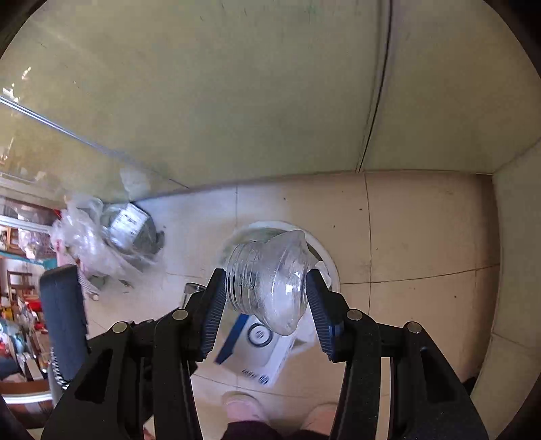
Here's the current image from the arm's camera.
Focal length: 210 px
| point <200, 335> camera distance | 70 mm. |
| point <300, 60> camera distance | 113 mm. |
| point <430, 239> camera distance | 338 mm. |
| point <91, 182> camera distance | 326 mm. |
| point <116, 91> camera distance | 119 mm. |
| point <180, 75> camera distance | 122 mm. |
